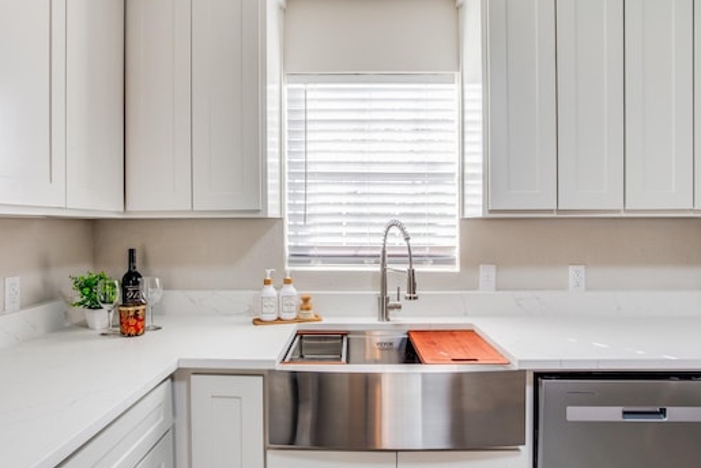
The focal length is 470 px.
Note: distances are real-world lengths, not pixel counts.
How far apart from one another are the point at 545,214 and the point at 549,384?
2.27 feet

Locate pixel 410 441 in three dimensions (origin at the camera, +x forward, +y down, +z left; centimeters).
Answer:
(142, 63, -18)

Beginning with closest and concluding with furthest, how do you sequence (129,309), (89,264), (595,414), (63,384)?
(63,384), (595,414), (129,309), (89,264)

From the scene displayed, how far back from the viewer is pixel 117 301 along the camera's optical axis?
190 centimetres

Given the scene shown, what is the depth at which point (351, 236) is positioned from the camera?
219 centimetres

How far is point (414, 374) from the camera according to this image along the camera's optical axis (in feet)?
4.71

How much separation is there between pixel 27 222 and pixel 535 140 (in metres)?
1.92

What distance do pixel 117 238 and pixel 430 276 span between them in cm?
145

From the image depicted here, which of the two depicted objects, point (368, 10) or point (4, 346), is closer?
point (4, 346)

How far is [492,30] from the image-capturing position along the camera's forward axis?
5.91ft

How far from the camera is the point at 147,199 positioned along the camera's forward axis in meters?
1.82

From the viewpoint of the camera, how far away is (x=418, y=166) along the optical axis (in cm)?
218

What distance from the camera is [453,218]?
219 centimetres

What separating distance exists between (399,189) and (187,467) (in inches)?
55.3

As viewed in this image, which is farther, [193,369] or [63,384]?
[193,369]

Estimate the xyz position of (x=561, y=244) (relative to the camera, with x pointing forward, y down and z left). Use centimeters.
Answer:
(212, 5, -95)

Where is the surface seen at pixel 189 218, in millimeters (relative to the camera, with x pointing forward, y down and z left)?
(2008, -68, 699)

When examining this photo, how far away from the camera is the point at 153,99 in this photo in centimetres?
180

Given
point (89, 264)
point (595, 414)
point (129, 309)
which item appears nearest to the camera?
point (595, 414)

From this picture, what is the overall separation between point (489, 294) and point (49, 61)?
185 cm

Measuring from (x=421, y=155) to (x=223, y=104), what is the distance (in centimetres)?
92

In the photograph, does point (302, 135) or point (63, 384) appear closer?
point (63, 384)

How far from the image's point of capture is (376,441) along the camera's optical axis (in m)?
1.42
